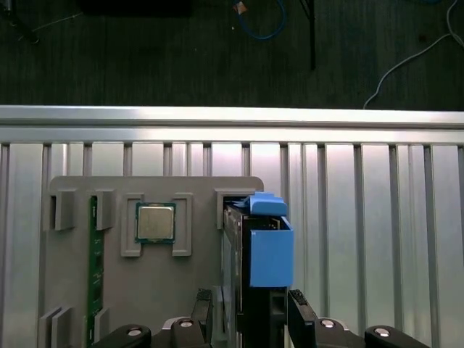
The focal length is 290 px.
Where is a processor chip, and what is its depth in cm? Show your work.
Pixel: (154, 217)
Endpoints: (154, 242), (155, 203)
Size in the image = √((155 − 154)² + (242 − 203)²) = 39 px
Real size ≈ 3.6 cm
Depth = focal length × real size ÷ size in the image = 290 × 3.6 ÷ 39 = 26.8 cm
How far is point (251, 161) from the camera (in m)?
0.29
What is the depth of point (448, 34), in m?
1.23
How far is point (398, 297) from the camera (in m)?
0.30
